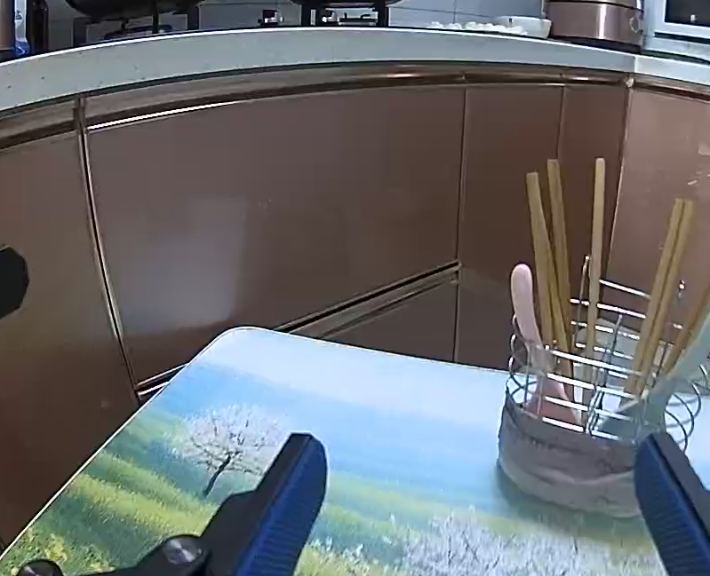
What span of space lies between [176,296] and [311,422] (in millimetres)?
233

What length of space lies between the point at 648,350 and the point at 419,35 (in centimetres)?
54.1

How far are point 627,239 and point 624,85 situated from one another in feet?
1.29

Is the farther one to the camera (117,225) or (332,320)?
(332,320)

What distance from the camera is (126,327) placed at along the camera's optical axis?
58.6cm

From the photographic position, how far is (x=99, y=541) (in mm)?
366

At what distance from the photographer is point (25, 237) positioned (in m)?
0.48

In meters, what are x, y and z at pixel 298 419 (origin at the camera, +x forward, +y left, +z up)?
(0.504, 0.056, -0.122)

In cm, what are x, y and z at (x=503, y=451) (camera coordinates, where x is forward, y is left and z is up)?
(40.1, -11.2, -12.8)

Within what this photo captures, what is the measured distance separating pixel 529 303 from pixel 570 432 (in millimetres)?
99

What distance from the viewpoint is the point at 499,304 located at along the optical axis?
1.05 m

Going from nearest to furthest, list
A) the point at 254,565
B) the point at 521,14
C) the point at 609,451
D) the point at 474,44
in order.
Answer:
the point at 254,565 < the point at 609,451 < the point at 474,44 < the point at 521,14

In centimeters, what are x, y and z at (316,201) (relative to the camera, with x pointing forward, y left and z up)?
(69.8, 5.1, 11.0)

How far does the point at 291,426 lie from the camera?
19.44 inches

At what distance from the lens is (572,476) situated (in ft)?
1.14

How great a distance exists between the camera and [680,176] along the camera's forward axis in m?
1.08

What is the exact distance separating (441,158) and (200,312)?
1.394 ft

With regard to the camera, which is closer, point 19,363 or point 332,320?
point 19,363

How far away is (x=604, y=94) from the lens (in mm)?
1059

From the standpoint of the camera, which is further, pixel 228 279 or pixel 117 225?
pixel 228 279

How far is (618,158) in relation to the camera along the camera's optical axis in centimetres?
118.4

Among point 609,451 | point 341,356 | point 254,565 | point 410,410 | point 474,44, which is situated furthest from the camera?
point 474,44

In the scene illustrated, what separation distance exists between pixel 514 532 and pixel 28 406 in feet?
1.69
